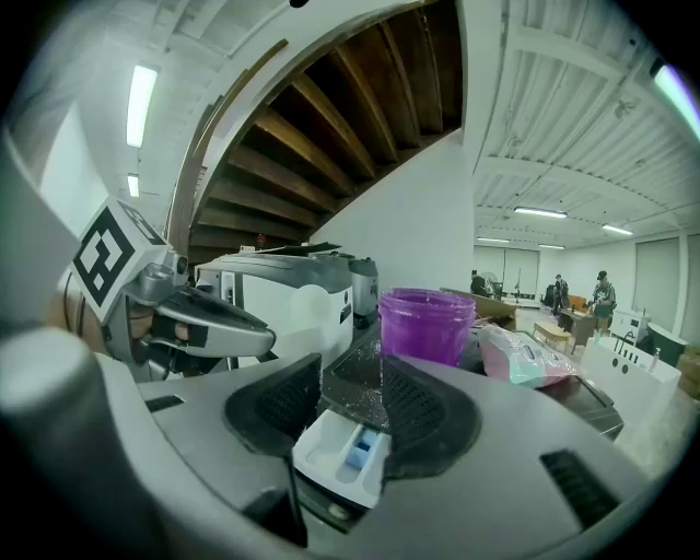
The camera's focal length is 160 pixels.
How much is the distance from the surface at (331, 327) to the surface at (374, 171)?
about 1596 mm
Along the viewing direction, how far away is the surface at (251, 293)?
about 471 mm
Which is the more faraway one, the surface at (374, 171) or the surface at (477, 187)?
the surface at (477, 187)
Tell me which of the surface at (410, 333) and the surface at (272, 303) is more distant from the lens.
the surface at (272, 303)
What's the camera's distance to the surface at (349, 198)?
about 1704 mm
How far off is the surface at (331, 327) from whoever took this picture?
about 557 mm
